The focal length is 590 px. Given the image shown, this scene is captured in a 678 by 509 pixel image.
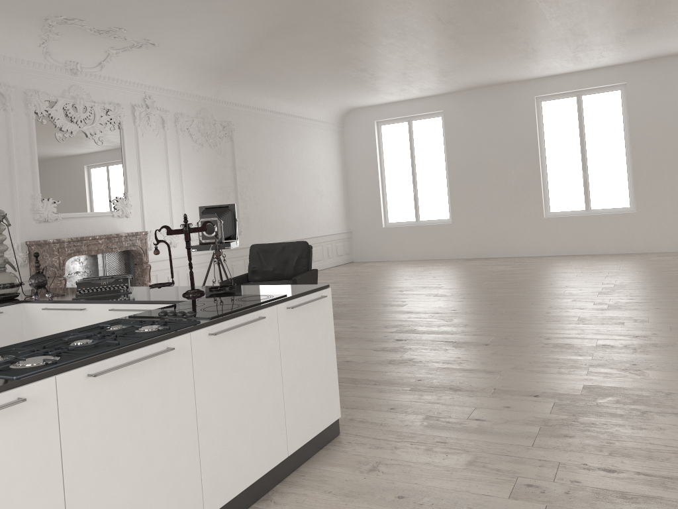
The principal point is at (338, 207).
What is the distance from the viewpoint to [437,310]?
7.19 metres

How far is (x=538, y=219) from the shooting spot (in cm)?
1269

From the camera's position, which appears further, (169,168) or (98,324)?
(169,168)

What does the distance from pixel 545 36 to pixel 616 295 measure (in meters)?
4.33

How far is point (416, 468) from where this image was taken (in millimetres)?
2926

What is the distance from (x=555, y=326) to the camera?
5.83 metres

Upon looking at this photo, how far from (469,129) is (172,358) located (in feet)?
38.9

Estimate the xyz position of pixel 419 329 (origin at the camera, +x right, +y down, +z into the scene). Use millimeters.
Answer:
(853, 1286, 6206)

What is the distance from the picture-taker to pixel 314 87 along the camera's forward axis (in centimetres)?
1178

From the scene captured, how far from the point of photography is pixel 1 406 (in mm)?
1655

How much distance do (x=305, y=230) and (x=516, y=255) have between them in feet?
15.4

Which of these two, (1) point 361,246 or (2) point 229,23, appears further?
(1) point 361,246

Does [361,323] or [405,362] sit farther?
[361,323]

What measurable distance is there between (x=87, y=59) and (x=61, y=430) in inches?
281

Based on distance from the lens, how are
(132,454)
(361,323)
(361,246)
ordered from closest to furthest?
(132,454) → (361,323) → (361,246)

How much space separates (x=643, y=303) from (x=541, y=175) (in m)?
6.33

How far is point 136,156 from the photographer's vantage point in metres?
8.71

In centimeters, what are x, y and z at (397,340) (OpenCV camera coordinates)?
(58, 131, 576)

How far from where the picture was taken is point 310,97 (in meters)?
12.7

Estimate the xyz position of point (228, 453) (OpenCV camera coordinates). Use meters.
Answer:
(-0.48, 1.07, 2.55)

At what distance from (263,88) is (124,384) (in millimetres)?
9701

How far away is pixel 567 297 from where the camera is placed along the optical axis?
7.42m

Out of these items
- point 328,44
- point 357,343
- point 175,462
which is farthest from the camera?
point 328,44
